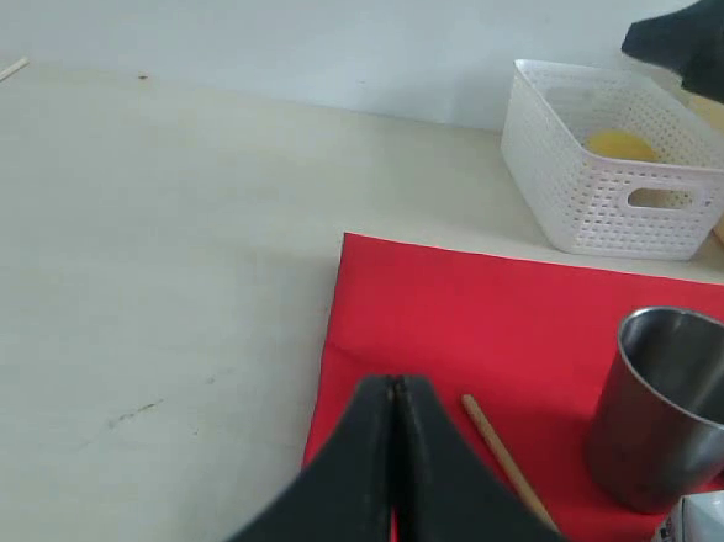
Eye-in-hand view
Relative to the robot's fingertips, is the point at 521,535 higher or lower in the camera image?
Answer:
Lower.
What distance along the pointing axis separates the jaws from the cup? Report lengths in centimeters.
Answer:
About 17.4 centimeters.
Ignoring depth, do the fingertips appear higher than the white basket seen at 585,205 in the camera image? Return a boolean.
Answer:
False.
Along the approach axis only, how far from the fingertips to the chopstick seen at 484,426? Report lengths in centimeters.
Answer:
About 17.3 centimeters.
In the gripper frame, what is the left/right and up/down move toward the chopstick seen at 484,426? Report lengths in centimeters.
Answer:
Right: 4.7 centimeters / down: 12.7 centimeters.
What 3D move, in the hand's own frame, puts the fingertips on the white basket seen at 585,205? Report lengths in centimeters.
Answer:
Right: 14.4 centimeters / down: 5.2 centimeters / forward: 34.4 centimeters.
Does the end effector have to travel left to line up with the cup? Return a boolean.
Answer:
False
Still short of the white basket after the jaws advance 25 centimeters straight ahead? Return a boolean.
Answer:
True
